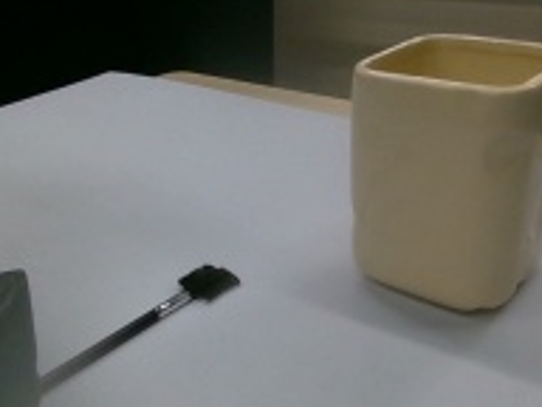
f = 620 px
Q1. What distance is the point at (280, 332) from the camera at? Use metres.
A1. It's 0.286 metres away.

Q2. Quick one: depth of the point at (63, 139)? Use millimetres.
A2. Looks like 543 millimetres.

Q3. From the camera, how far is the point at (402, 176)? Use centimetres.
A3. The camera is 27.2 centimetres from the point at (402, 176).

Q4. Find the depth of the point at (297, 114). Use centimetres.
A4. Somewhere near 56.3 centimetres.

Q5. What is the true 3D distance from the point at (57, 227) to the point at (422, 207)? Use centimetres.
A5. I'd say 23.9 centimetres.

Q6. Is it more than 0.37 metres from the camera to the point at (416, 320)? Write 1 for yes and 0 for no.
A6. 0

